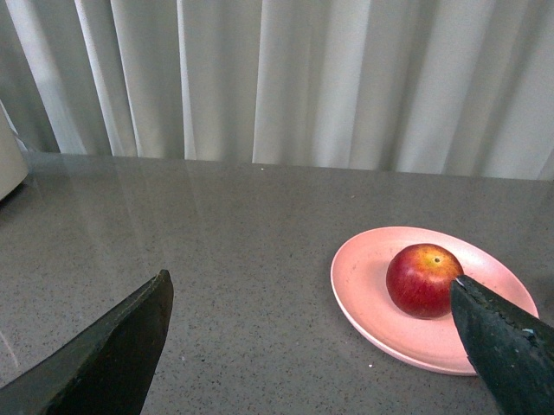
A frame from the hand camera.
1. If I crop the image to keep only what lies right of the gripper, will the apple still be in the crop?
Yes.
2. With 12 o'clock as straight ahead, which is closer to the direction of the plate at (420, 352) for a viewer at the camera looking where it looks: 9 o'clock or 3 o'clock?
3 o'clock.
3. Which way should the camera pan to bring the apple to the centre of the view, left or right?
Right.
4. I want a half-size crop that includes the part of the plate at (420, 352). Which half do I discard, left or right?
Left.
